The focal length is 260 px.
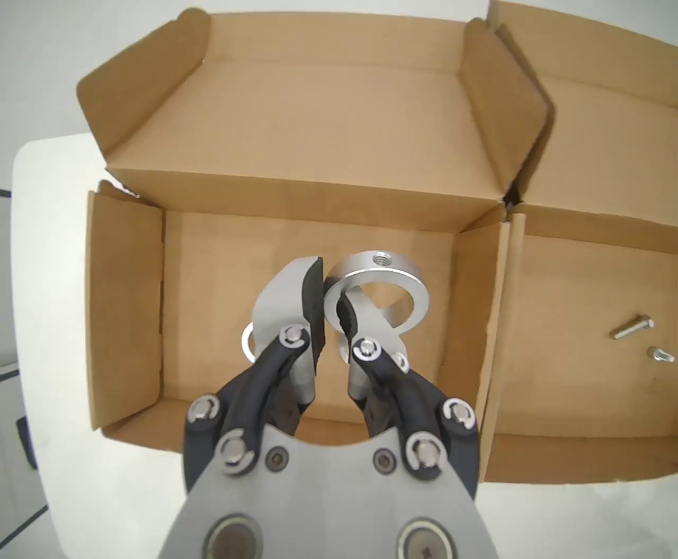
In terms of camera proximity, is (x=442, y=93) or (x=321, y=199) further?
(x=442, y=93)

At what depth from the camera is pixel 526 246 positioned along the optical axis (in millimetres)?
235

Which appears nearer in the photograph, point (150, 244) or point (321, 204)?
point (321, 204)

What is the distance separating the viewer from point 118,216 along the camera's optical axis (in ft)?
0.693

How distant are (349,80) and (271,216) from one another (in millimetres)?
169

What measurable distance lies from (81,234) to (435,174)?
36.8cm

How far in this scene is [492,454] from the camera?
0.220 m

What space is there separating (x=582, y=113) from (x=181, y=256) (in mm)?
431

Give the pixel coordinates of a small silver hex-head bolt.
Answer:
[631,328]

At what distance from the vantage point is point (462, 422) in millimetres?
69

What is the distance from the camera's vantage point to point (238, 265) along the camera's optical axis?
0.256 meters

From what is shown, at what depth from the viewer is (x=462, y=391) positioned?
206 mm

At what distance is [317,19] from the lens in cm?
28.2

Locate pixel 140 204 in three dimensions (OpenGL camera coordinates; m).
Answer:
(-0.178, 0.073, -0.228)

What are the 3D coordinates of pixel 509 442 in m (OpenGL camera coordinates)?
(0.176, -0.157, -0.236)

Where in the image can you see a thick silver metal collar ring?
(417, 299)

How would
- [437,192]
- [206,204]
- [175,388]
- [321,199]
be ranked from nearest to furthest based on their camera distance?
[437,192] → [321,199] → [206,204] → [175,388]

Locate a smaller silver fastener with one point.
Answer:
[661,355]

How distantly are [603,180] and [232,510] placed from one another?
11.75 inches

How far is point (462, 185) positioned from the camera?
180mm
